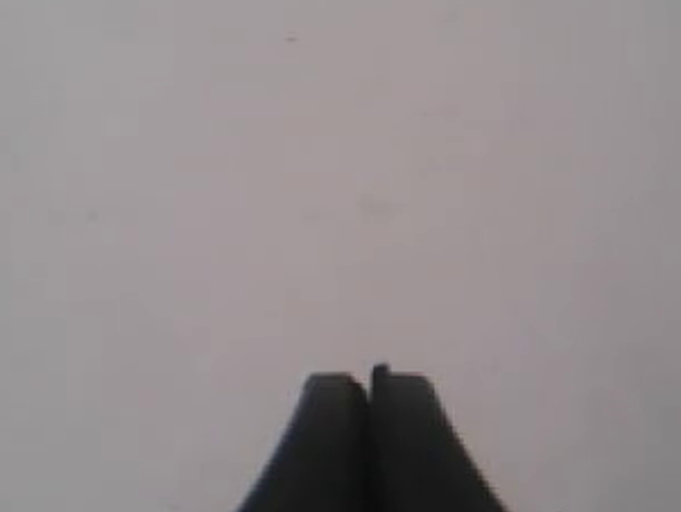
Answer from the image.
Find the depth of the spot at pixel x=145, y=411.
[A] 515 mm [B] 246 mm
[B]
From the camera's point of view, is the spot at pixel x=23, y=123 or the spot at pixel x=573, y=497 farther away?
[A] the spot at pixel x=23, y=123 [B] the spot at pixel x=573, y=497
[A]
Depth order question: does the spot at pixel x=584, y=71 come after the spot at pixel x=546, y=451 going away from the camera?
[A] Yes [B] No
[A]
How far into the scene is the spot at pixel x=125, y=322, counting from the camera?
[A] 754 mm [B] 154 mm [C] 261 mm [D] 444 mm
[C]
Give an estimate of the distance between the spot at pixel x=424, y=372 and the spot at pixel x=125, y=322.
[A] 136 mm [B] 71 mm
[B]
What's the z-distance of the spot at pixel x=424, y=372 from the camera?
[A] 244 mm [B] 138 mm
[A]
